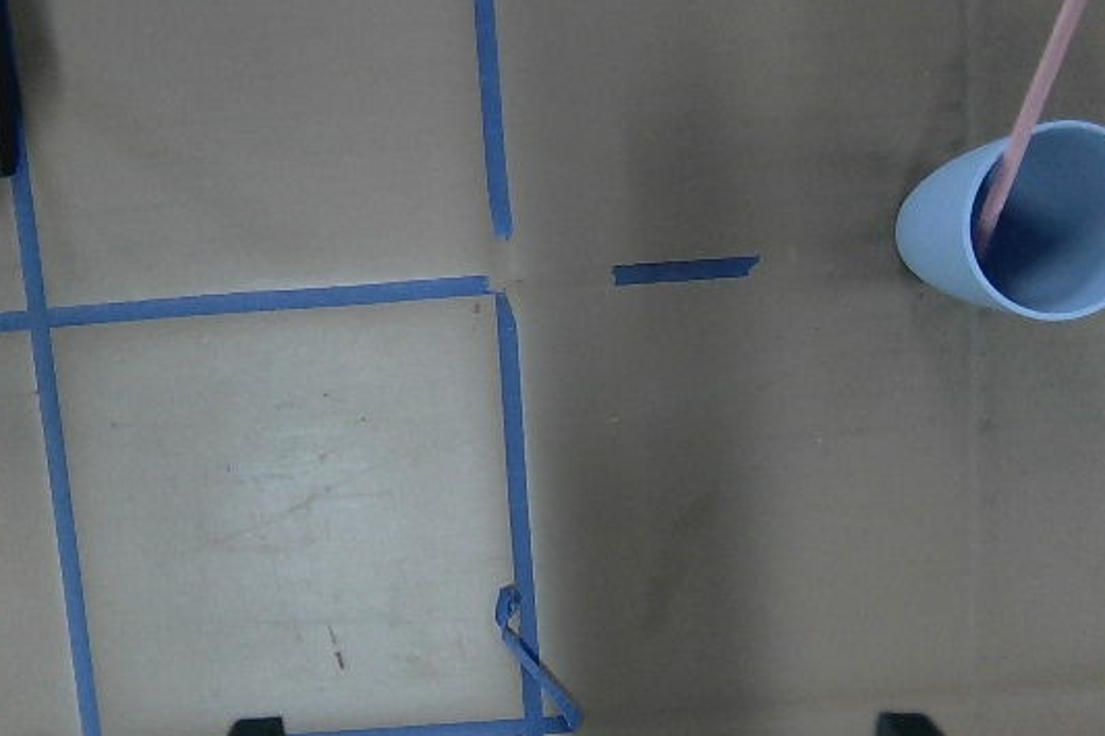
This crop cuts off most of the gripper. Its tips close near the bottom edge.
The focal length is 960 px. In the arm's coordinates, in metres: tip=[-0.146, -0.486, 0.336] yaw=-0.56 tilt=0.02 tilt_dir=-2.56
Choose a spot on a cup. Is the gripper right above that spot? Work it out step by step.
Cup: pixel (1079, 222)
Where the gripper would land: (540, 411)
Offset right in the image ≈ 0.236 m
Offset up in the image ≈ 0.092 m
Image right, in the arm's axes = (cos(yaw), sin(yaw)) = (cos(-0.56), sin(-0.56)) = (0.847, -0.531)
Image up, in the arm's axes = (-sin(yaw), cos(yaw)) = (0.531, 0.847)
Move = offset right × image right + offset up × image up = 0.236 × (0.847, -0.531) + 0.092 × (0.531, 0.847) = (0.249, -0.047) m
Target = tip + move = (-0.146, -0.486) + (0.249, -0.047) = (0.103, -0.533) m
Length of the move = √(0.249² + (-0.047)²) = 0.253 m
Lined up (within 0.02 m)? 0.253 ≥ 0.02, so no
